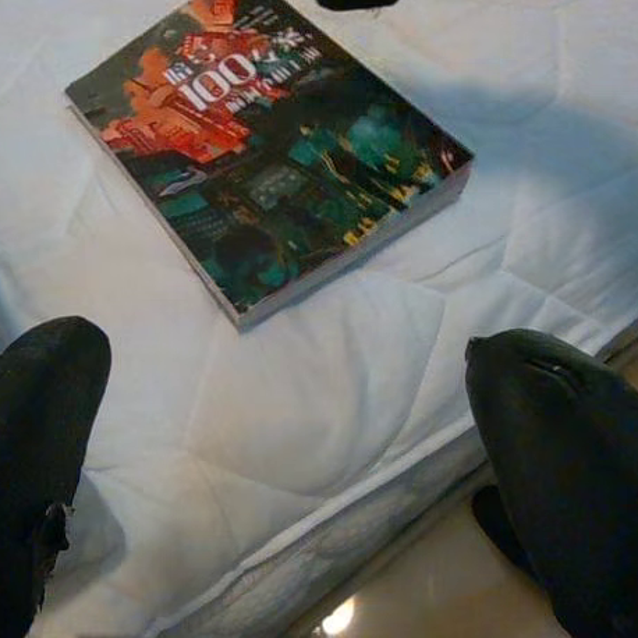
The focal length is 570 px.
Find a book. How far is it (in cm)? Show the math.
Position in the image: (275, 156)
Endpoints: (159, 219), (364, 65)
Size in the image = √((364 − 159)² + (219 − 65)²) = 256 px
Physical size ≈ 14.5 cm
Distance from the camera = focal length × physical size ÷ size in the image = 570 × 14.5 ÷ 256 = 32.3 cm
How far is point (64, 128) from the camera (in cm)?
35.6
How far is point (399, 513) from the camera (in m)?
0.350
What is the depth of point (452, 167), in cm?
28.7
